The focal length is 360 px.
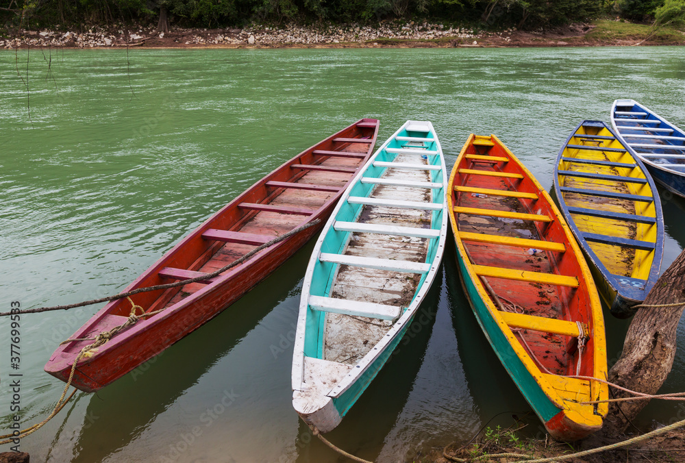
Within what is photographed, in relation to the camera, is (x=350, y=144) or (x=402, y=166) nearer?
(x=402, y=166)

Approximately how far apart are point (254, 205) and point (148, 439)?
3.40 meters

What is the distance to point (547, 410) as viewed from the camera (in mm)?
2729

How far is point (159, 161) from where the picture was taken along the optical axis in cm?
895

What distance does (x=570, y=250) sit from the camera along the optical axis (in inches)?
171

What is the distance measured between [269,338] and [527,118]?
12.2 metres

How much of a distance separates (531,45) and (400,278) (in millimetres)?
41336

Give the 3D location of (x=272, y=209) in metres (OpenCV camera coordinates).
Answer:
(-1.11, -0.34, 5.65)

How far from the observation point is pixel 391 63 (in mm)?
25047

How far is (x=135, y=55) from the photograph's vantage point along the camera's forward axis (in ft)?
90.7

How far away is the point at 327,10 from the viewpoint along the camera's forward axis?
38.7m

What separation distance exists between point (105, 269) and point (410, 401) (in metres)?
4.66

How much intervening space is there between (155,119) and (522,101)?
14311 mm

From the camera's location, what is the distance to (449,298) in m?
4.93

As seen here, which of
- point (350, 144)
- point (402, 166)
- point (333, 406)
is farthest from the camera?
point (350, 144)

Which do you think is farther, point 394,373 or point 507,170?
point 507,170

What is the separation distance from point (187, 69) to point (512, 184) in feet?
71.9

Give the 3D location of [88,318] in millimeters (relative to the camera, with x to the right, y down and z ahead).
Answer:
(-3219, 1096, 4504)

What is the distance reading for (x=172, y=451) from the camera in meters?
3.15

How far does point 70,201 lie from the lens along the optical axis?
23.1ft

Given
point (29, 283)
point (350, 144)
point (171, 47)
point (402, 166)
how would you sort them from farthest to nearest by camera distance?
point (171, 47) > point (350, 144) > point (402, 166) > point (29, 283)

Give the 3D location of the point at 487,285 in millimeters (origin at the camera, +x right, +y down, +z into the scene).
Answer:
(1729, 650, 4250)

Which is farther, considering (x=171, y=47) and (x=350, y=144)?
(x=171, y=47)
